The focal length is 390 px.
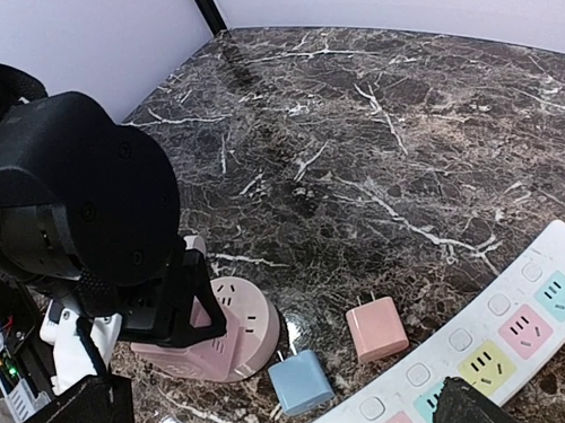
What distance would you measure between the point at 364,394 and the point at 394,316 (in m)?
0.069

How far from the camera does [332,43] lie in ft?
2.114

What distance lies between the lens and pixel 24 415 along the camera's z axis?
375 mm

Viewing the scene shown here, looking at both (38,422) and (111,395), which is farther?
(111,395)

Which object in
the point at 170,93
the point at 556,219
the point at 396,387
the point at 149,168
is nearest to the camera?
the point at 149,168

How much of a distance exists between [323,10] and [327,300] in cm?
59.5

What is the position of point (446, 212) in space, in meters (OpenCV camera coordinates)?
(0.165, 0.001, 0.366)

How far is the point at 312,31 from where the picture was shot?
2.306ft

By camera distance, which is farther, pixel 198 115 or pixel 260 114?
pixel 198 115

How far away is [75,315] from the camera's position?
208mm

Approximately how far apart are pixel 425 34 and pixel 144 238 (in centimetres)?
60.8

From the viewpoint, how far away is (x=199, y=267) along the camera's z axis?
0.248 metres

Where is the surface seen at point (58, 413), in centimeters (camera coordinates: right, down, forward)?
(-5.0, 4.6, 6.9)

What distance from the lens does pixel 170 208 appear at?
0.146 meters

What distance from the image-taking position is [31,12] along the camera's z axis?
566mm

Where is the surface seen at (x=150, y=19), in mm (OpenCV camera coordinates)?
(-299, -440, 778)

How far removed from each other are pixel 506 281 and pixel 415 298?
0.084 m

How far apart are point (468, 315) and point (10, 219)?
0.981 ft

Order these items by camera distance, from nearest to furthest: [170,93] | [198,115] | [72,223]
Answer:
[72,223], [198,115], [170,93]

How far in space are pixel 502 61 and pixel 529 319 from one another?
0.394 m

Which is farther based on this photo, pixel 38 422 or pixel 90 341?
pixel 90 341

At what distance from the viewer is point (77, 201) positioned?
0.107m

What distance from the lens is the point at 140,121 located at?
716 millimetres
